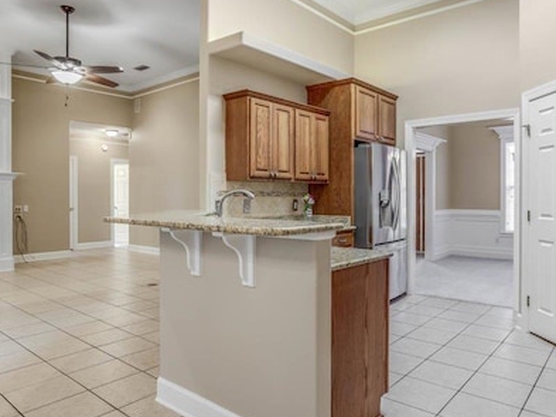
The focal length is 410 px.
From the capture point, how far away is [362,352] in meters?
2.14

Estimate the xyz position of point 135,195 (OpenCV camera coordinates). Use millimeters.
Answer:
(-2963, -284, 9005)

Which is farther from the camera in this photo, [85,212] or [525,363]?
[85,212]

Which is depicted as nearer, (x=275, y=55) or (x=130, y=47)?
(x=275, y=55)

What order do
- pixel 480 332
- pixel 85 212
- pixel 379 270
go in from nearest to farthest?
pixel 379 270 → pixel 480 332 → pixel 85 212

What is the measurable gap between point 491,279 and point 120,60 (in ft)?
23.0

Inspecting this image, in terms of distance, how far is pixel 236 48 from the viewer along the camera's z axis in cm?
368

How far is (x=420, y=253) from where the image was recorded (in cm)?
810

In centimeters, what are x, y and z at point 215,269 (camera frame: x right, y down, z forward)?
(-32, 31, 221)

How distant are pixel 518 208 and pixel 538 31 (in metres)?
1.57

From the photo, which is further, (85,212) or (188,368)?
(85,212)

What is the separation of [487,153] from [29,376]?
7.93 metres

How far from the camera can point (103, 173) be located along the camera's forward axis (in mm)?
9838

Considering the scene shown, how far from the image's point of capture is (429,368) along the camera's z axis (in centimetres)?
296

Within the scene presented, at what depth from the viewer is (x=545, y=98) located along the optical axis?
3274mm

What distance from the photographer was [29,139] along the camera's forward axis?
7754mm

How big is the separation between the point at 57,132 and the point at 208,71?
5423mm

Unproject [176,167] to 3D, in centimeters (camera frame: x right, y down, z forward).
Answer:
(-191, -80, 809)

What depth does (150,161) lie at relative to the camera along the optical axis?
340 inches

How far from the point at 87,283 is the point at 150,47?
12.2ft

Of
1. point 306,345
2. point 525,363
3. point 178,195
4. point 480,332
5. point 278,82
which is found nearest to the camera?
point 306,345

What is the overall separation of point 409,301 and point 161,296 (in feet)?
10.5

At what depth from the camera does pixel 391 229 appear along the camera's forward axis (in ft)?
15.6
